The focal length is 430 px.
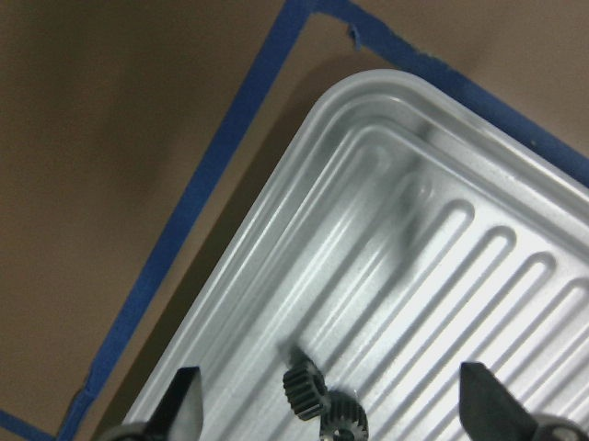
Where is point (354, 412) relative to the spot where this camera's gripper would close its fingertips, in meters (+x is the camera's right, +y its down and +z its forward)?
(0.014, 0.027, 0.029)

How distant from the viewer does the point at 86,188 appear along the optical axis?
0.18 metres

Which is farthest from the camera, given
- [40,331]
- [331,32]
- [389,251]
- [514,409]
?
[40,331]

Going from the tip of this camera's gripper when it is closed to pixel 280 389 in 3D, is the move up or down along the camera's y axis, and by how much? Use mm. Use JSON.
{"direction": "down", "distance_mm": 19}

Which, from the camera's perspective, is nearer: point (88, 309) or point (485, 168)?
point (485, 168)

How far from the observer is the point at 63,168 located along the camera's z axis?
17.4cm

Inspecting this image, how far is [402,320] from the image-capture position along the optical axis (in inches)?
7.15

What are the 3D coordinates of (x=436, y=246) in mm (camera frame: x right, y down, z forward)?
(56, 10, 171)

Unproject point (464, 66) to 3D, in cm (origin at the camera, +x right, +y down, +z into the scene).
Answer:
(6.0, -5.5, 15.4)

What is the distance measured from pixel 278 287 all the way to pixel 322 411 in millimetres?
54

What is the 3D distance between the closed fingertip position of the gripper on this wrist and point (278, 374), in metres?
0.04

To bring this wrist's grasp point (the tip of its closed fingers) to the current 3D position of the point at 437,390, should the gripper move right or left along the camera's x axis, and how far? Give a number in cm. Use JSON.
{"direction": "right", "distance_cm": 5.1}

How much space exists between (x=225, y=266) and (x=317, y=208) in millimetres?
47

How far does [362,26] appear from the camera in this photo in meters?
0.15

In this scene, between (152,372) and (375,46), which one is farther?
(152,372)

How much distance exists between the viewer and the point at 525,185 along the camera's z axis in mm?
161

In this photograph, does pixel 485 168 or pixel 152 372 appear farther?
pixel 152 372

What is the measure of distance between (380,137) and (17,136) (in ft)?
0.47

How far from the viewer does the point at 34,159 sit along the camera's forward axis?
0.17m

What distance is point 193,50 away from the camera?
15.8cm

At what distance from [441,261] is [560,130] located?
6.5 cm

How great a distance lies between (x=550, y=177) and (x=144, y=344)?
0.18 m

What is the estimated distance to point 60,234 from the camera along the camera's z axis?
18.2cm

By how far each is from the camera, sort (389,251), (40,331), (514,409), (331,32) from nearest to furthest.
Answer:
1. (514,409)
2. (331,32)
3. (389,251)
4. (40,331)

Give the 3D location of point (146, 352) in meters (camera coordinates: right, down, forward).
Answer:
(-0.069, 0.061, 0.197)

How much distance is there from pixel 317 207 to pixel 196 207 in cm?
5.0

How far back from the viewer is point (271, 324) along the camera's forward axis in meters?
0.19
